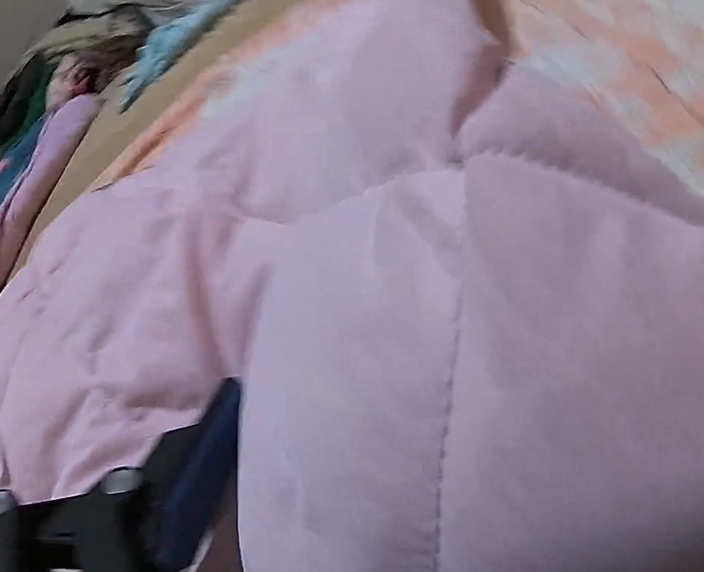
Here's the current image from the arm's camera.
Input: How far away from the viewer does the point at (163,306) sit, in cm? Number only.
Output: 13.2
Input: Give me the depth of the point at (510,360). Use cm. Number only.
Output: 6.1
Input: I want to know how far the point at (247,252) is from the camera. Use cm. Number only.
Output: 12.8
Input: If I'm looking through this camera, how far away is the point at (278,169), in cm? Number only.
Output: 13.8
Input: What's the range from the camera to the point at (347,419), in cm? Number only.
Output: 7.0
Input: The point at (185,385) — depth, in cm? Number only.
Output: 11.8
Input: For this image, determine the depth of the point at (141,137). Use cm. Number only.
Output: 67.4
Input: how far apart the point at (278,169) and the point at (347,419)
Use cm. Number only.
Output: 9.1
